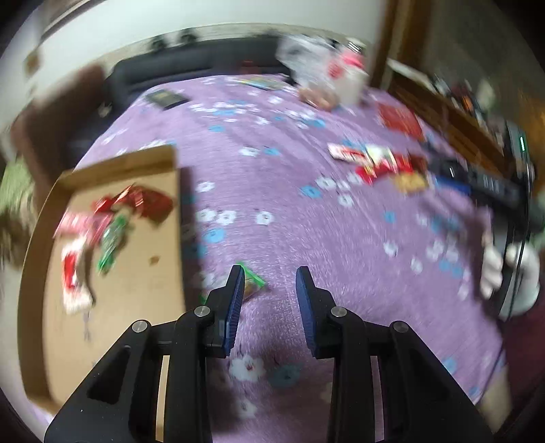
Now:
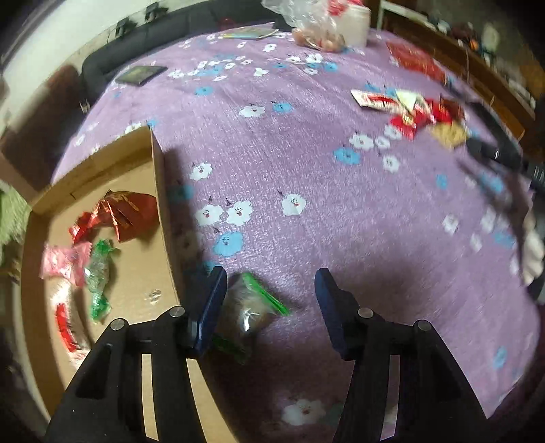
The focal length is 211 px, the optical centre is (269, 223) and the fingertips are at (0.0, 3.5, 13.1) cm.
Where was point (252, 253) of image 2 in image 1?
[229, 243]
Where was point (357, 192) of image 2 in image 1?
[313, 216]
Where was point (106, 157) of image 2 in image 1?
[135, 159]
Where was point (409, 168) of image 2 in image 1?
[360, 205]
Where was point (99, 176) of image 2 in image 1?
[125, 171]
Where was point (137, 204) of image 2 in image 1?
[155, 199]
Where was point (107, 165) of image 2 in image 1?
[134, 166]
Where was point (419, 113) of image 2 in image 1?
[383, 165]
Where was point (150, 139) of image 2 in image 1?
[173, 156]
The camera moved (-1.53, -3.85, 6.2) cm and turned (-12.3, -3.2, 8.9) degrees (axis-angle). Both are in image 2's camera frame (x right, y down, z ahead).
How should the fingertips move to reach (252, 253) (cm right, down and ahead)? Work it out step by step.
Same point in image 1: (229, 243)
Lens distortion: small
Without the rotation = (229, 243) rotated by (12.3, 3.2, -8.9) degrees = (241, 203)
Shift in y = 203 - 253 = -50 px
Pixels from centre = 203 - 223 = -20 px
Depth = (focal length * move down - pixels from centre * move ahead) / shift = (211 * (-3.85) - (-20) * 6.2) / (-50) = (-812.35 - (-124)) / (-50) = -688.35 / (-50) = 13.8 cm
Right of the camera = (x - centre x) * depth / focal length = (252 - 269) * 13.8 / 211 = -1.1 cm
Down from the camera = (y - centre y) * depth / focal length = (253 - 223) * 13.8 / 211 = 2.0 cm
Offset = (right, down, depth) - fingertips = (-1.1, 2.0, 13.8) - (0.0, 3.5, 13.1) = (-1.1, -1.5, 0.7) cm
Is that point where the fingertips would close? maybe
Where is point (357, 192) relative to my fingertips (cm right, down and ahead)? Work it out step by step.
Same point in image 1: (313, 216)
Lens distortion: too large to triangulate
Depth by eye: about 15.5 cm
Right of the camera: about 7.0 cm
Down from the camera: about -2.4 cm
Offset = (right, down, depth) - fingertips = (7.0, -2.4, 15.5) - (0.0, 3.5, 13.1) = (7.0, -5.9, 2.4) cm
Is that point where the fingertips would close? no
